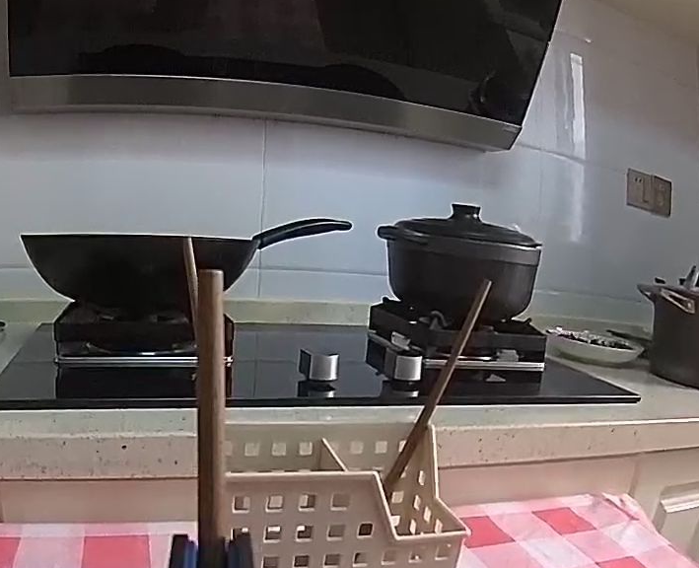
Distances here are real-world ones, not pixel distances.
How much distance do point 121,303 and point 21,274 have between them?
395 mm

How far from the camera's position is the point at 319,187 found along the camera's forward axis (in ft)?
3.675

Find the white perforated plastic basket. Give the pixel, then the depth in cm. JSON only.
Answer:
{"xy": [354, 546], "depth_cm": 30.1}

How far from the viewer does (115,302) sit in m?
0.681

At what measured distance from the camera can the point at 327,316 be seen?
111.7cm

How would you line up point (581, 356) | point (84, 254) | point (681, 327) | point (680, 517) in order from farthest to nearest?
1. point (581, 356)
2. point (681, 327)
3. point (680, 517)
4. point (84, 254)

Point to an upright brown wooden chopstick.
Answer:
(213, 448)

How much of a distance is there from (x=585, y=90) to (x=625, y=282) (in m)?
0.466

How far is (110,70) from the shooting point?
86.3cm

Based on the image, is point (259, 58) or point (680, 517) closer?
point (680, 517)

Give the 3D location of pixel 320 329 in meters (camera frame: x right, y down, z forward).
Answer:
(-0.047, 0.075, 1.004)

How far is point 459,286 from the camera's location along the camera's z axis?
81.8 centimetres

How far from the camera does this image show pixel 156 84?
0.902 meters

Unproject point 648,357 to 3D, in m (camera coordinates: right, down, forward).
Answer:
(0.598, 0.113, 1.101)

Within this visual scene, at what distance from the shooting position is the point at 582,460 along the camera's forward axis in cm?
64.5

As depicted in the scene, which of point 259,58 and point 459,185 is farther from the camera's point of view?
point 459,185

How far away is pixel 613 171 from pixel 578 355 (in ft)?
1.942

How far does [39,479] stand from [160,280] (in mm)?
283

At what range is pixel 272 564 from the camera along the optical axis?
294mm
